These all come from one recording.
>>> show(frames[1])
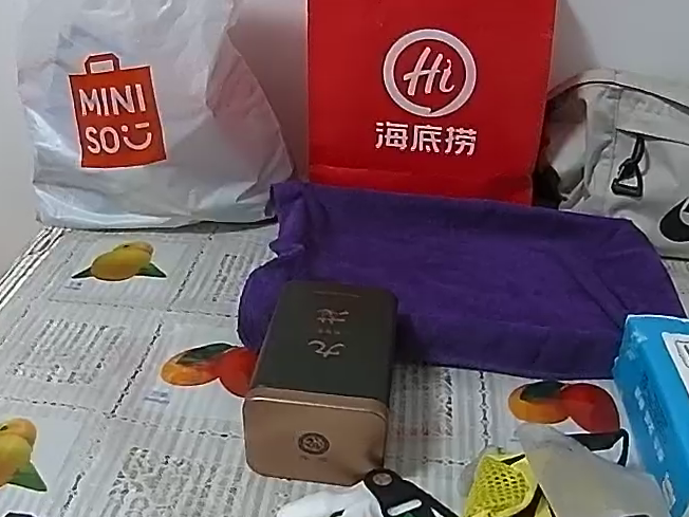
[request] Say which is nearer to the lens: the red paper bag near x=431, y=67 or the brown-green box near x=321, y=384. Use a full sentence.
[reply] The nearer to the camera, of the red paper bag near x=431, y=67 and the brown-green box near x=321, y=384, is the brown-green box.
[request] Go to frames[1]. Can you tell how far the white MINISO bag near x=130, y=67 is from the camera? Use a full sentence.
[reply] The white MINISO bag near x=130, y=67 lies at roughly 48.9 centimeters from the camera.
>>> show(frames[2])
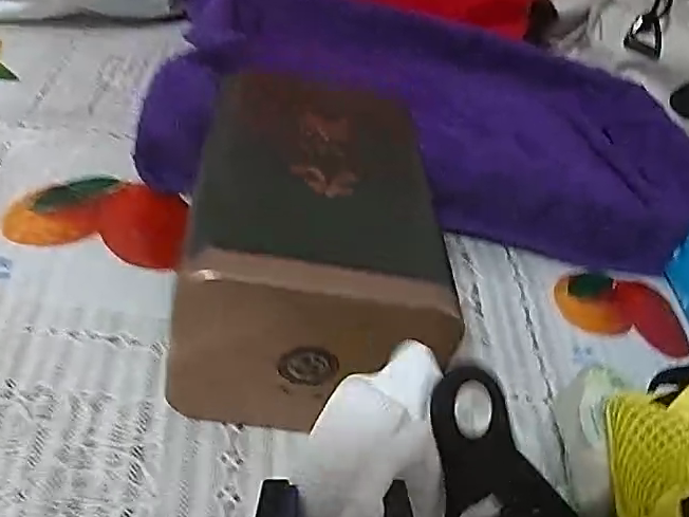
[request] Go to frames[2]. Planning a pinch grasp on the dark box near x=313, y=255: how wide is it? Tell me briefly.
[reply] Edge to edge, the dark box near x=313, y=255 spans 7.5 centimeters.
